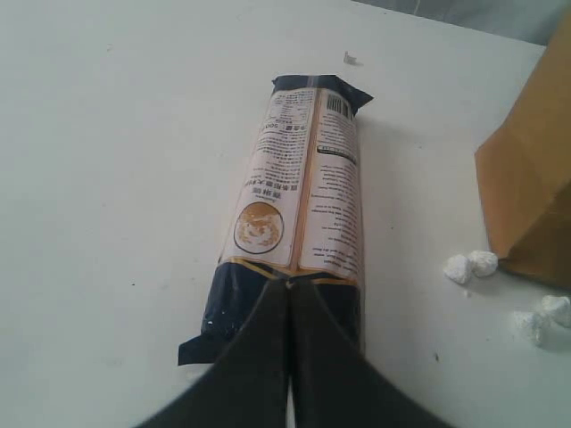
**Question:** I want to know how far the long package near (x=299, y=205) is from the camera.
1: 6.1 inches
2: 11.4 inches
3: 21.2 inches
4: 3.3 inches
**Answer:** 2

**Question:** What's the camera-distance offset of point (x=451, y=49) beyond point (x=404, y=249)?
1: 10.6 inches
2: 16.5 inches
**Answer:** 1

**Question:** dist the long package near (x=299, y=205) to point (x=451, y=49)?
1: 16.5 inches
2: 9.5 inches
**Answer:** 1

